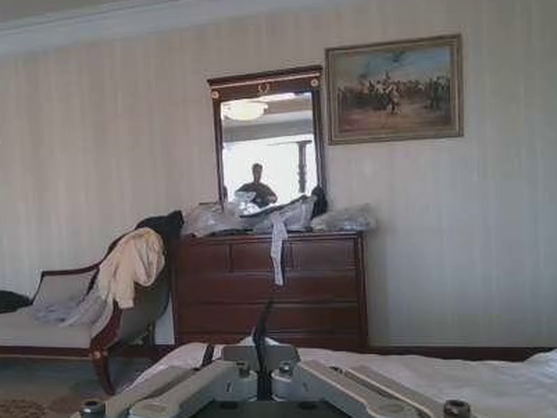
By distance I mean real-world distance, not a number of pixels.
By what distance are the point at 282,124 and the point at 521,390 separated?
99.03 inches

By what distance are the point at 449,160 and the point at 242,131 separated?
1318 millimetres

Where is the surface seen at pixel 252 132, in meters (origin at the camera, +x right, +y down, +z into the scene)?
(-0.180, -0.503, 3.630)

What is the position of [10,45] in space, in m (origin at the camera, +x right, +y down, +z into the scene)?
(-2.037, -1.251, 3.999)

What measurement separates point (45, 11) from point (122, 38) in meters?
0.600

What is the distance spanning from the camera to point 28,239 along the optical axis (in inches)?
158.80

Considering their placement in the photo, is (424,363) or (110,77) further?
(110,77)

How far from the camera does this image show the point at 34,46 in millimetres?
3961

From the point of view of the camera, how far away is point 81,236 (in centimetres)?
394.9

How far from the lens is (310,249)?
10.300 feet

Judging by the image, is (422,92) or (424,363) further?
(422,92)

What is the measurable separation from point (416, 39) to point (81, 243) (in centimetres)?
269.5

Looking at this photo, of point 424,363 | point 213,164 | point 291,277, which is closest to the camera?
point 424,363

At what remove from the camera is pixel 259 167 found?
11.916 feet

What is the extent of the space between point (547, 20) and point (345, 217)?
1.664 metres

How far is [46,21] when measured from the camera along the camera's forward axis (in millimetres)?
3906

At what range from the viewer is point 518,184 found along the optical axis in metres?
3.400

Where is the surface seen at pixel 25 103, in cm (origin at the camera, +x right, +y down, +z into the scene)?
(-191.7, -80.4, 399.5)

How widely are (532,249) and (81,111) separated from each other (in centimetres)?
316.2

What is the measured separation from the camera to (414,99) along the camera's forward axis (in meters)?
3.475

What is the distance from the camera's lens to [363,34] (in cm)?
352.7

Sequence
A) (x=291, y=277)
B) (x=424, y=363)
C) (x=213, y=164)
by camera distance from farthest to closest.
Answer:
(x=213, y=164) > (x=291, y=277) > (x=424, y=363)
